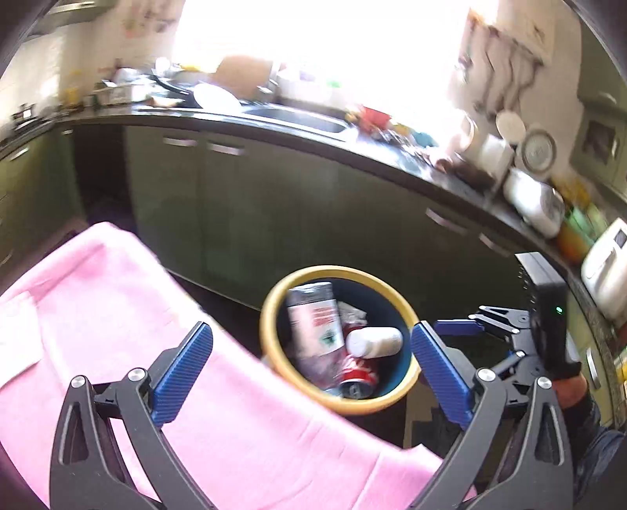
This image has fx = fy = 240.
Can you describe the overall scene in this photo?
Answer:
A gripper with two dark fingers is held over a pink cloth in a kitchen. Beyond the cloth is a round, yellow-rimmed container with several items inside. Green cabinets and a cluttered dark worktop run along the back, beneath a bright window.
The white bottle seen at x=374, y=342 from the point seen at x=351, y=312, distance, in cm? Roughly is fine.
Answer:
9cm
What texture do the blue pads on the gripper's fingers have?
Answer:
The blue pads are covered in fine parallel ridges.
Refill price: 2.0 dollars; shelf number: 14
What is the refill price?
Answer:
The refill price is 2.0 dollars.
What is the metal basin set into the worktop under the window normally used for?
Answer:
Washing dishes
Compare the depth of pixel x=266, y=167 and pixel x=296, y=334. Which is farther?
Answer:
pixel x=266, y=167
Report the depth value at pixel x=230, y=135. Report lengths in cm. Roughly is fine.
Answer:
55cm
